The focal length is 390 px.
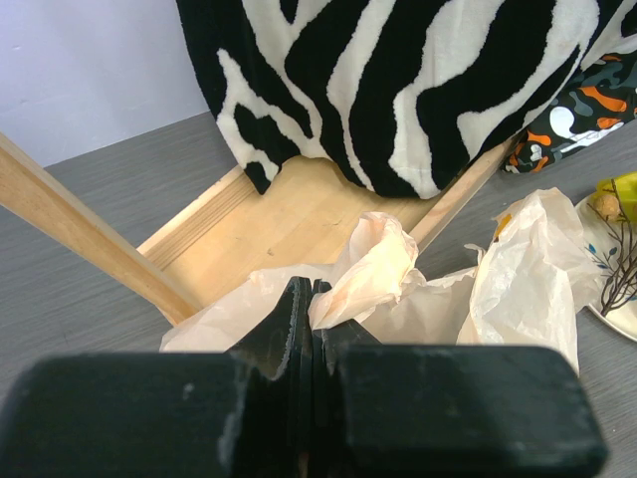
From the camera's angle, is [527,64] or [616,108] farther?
[616,108]

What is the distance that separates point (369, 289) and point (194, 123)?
566 mm

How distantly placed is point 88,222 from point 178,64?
1.376 feet

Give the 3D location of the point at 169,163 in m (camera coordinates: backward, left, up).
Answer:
(-0.567, 0.218, 0.113)

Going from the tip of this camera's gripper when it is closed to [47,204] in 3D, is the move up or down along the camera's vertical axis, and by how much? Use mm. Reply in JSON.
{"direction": "up", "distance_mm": 34}

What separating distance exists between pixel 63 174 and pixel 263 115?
35.5cm

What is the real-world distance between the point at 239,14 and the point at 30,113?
14.60 inches

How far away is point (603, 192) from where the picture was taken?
448 mm

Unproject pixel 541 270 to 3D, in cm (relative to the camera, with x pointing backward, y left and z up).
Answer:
(-26.7, -15.3, -2.0)

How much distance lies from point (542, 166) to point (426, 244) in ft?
0.523

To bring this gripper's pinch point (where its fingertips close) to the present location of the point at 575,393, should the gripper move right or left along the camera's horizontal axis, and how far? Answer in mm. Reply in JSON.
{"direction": "right", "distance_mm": 25}

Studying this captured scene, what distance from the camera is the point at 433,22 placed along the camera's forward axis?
320 millimetres

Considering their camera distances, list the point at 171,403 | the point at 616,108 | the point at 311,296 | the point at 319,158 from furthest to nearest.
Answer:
1. the point at 319,158
2. the point at 616,108
3. the point at 311,296
4. the point at 171,403

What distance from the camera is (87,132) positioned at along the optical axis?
1.847 ft

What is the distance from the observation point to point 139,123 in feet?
1.908

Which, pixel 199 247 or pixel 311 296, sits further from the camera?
pixel 199 247

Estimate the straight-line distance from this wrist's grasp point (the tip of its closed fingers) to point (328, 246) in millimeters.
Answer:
335

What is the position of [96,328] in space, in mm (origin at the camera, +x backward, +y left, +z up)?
(-463, 267, -104)

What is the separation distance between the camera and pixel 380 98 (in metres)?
0.385

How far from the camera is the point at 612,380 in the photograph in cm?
39.7

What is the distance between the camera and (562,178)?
0.508 meters

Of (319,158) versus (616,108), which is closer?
(616,108)

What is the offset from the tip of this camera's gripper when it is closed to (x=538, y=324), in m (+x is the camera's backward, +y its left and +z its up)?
(-0.108, -0.149, -0.037)

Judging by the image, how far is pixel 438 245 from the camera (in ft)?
1.571

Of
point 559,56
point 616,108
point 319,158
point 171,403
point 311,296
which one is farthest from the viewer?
point 319,158

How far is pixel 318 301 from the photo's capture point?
0.374ft

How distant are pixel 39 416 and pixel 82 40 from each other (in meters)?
0.564
